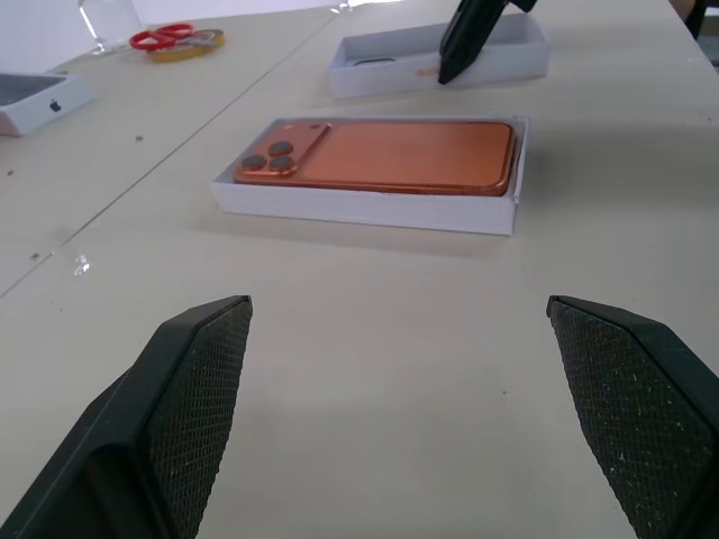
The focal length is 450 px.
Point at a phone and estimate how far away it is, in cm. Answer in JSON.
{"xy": [385, 156], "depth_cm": 24.8}
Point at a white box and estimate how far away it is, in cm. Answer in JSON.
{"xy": [440, 212], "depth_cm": 21.7}
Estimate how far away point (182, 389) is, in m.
0.066
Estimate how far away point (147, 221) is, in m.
0.276
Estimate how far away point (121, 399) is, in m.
0.061
